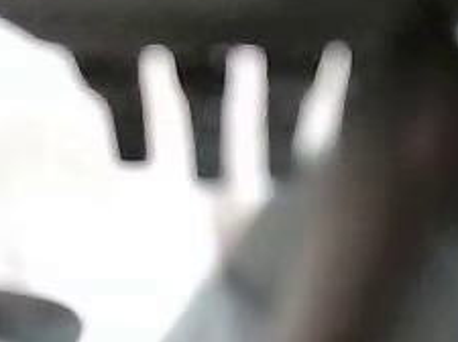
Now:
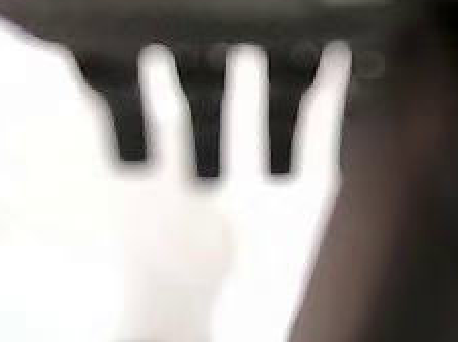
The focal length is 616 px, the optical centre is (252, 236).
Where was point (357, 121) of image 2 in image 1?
on the gripper
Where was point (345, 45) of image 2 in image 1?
on the gripper
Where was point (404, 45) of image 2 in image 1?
on the gripper
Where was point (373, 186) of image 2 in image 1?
on the gripper
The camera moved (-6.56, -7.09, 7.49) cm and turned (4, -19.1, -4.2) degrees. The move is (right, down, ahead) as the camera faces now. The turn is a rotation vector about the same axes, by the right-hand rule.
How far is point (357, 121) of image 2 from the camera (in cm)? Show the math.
In image 1: it moves with the camera, so can't triangulate
Estimated depth ≈ 6.9 cm
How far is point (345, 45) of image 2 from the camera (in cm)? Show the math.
In image 1: it moves with the camera, so can't triangulate
Estimated depth ≈ 7.0 cm
